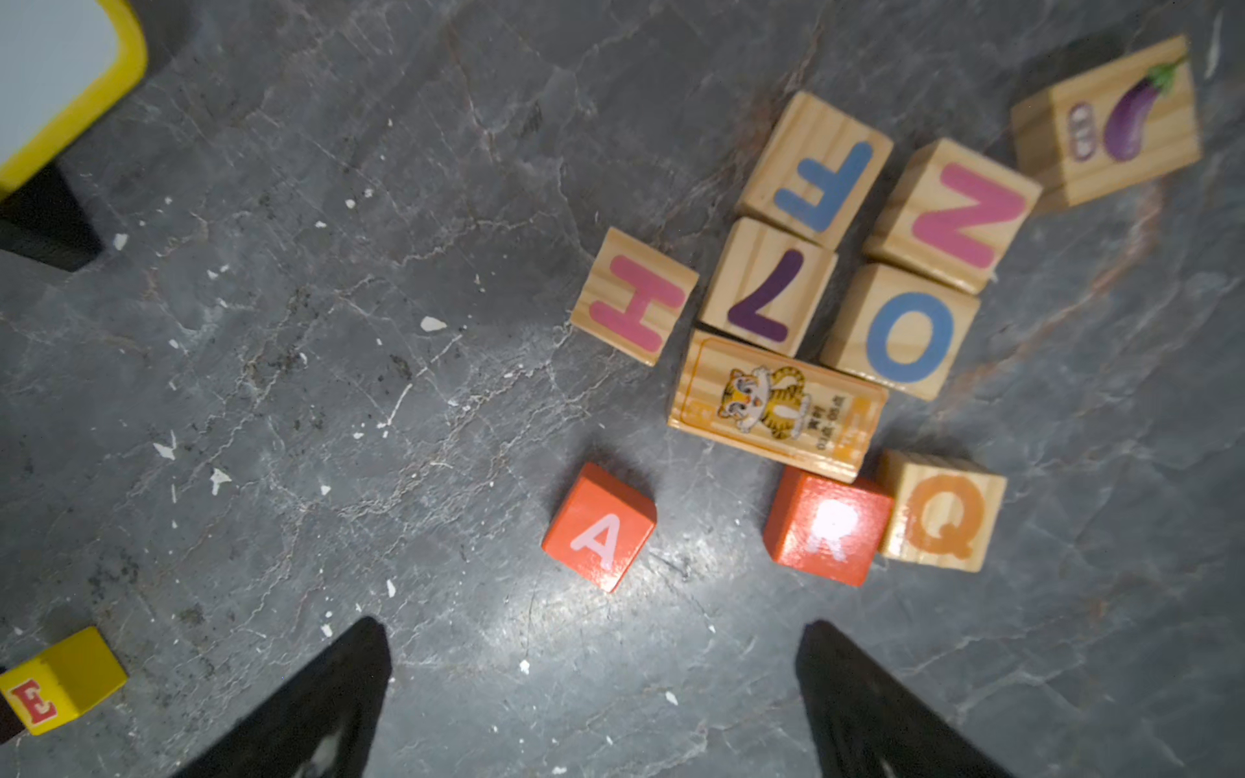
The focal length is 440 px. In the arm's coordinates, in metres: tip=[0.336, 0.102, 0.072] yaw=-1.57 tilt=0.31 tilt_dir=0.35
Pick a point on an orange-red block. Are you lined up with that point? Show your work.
Orange-red block: pixel (827, 517)
Where the gripper would land: (620, 525)
Error right in the picture ≈ 0.065 m
Error up in the picture ≈ 0.007 m
Picture right, in the arm's axes = (cos(yaw), sin(yaw)) = (cos(-1.57), sin(-1.57)) = (0.001, -1.000)
Picture up, in the arm's axes = (-sin(yaw), cos(yaw)) = (1.000, 0.001)
Move = error right × picture right + error up × picture up = 0.065 × (0.001, -1.000) + 0.007 × (1.000, 0.001) = (0.007, -0.065) m
New position = tip + move = (0.336, 0.102) + (0.007, -0.065) = (0.343, 0.037) m
Distance to move = √(0.007² + (-0.065)²) = 0.065 m
Lined up (within 0.02 m)? 0.065 ≥ 0.02, so no
